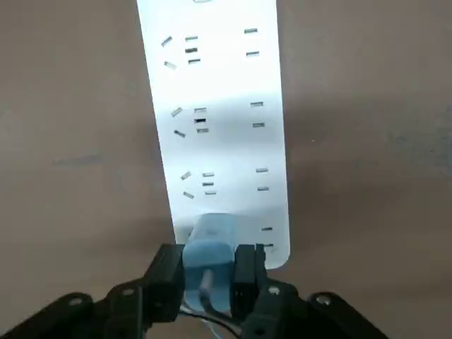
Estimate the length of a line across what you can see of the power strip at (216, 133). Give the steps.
Real size: about 7.9 cm
Edges: (158, 137), (283, 129)
Apparent size = sqrt((283 - 158)^2 + (137 - 129)^2) = 125 px
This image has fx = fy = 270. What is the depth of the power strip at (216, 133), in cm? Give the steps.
Depth = focal length * real size / apparent size = 270 * 7.9 / 125 = 17.1 cm
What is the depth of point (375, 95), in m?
0.18
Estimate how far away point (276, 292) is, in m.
0.10
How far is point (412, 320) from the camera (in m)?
0.23
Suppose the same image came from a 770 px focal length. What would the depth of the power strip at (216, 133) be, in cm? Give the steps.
Depth = focal length * real size / apparent size = 770 * 7.9 / 125 = 48.7 cm
